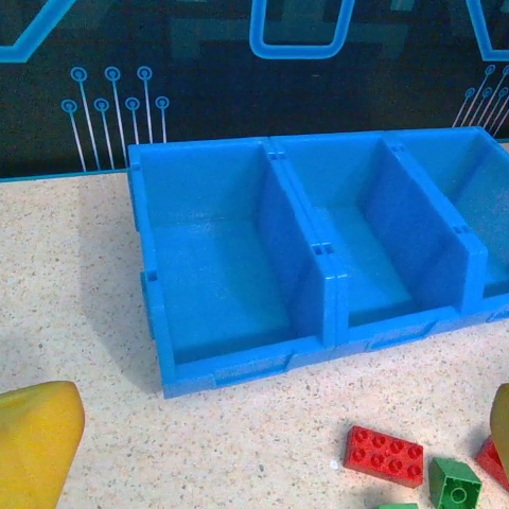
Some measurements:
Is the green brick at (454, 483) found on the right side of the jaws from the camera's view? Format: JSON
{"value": true}
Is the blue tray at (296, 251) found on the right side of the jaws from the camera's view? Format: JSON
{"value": true}
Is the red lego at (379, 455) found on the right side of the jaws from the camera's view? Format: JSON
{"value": true}
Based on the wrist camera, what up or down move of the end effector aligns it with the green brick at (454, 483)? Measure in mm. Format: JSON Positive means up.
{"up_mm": -249}
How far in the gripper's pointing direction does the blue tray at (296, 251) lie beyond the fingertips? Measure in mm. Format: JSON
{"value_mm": 291}
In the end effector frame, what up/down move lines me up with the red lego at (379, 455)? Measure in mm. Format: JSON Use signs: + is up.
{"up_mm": -236}
